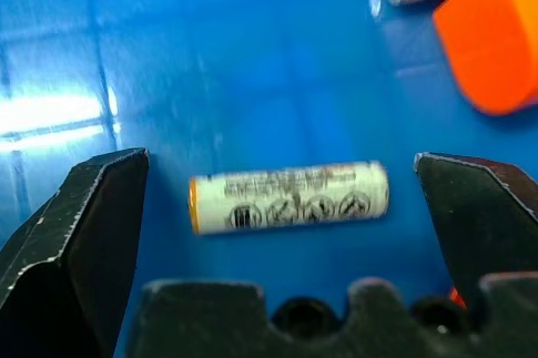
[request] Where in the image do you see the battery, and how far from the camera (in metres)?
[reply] column 288, row 198, 0.10 metres
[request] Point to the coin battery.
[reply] I don't see the coin battery anywhere in the frame.
